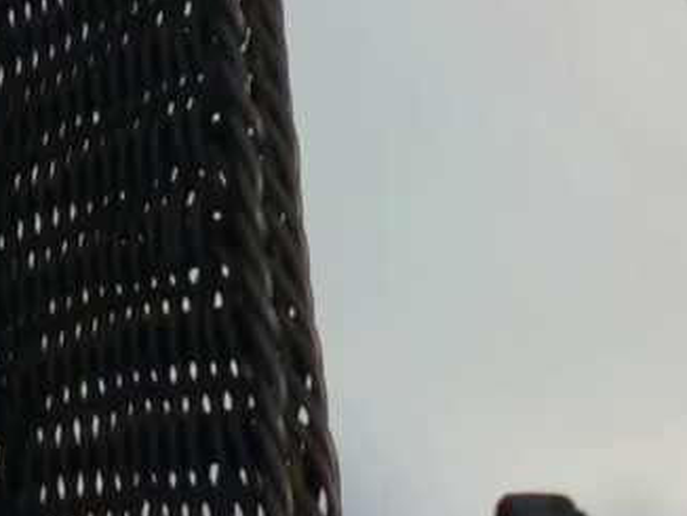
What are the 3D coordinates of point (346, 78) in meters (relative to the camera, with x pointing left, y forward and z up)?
(-0.001, 0.299, 0.050)

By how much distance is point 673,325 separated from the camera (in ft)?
1.223

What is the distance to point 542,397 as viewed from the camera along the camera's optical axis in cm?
32.4

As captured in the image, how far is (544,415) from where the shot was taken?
1.062ft

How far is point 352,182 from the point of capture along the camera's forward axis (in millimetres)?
295

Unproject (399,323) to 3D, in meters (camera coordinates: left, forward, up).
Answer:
(-0.015, 0.298, -0.018)

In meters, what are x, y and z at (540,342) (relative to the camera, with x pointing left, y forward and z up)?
(-0.058, 0.329, -0.025)

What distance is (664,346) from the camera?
36.8cm

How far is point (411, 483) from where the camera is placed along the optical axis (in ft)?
0.938

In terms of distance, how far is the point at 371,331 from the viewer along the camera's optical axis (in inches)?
11.45

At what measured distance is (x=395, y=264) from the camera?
0.300 m

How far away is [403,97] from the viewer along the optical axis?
31.2 centimetres
